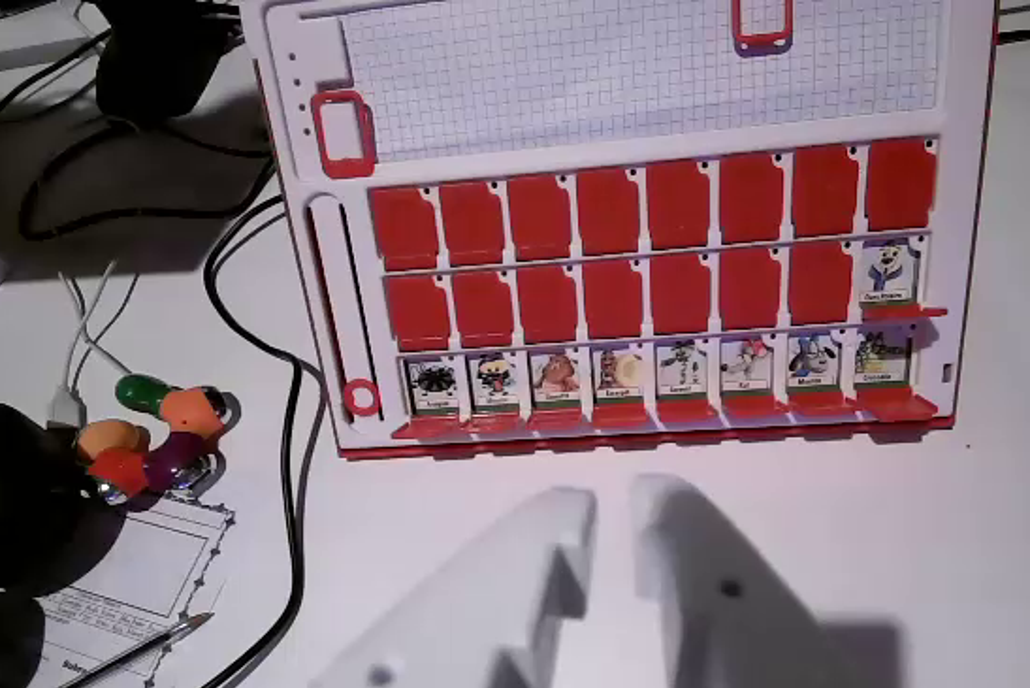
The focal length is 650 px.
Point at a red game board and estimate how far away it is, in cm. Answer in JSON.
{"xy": [631, 245], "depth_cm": 29.6}
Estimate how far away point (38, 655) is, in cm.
31.6
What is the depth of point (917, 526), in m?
0.302
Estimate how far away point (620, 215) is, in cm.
29.2
